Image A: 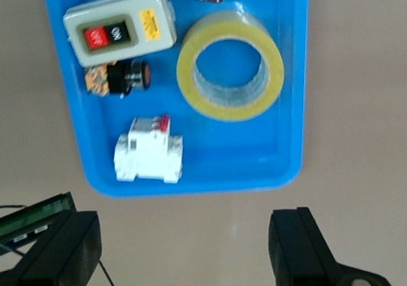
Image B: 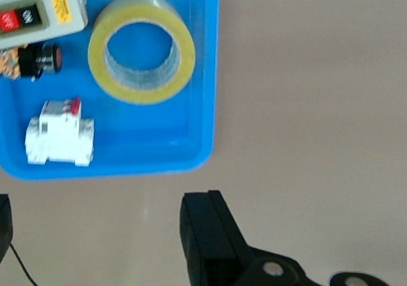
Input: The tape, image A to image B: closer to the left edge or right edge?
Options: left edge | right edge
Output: left edge
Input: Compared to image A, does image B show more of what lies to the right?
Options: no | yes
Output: yes
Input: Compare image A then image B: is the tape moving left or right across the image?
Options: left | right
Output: left
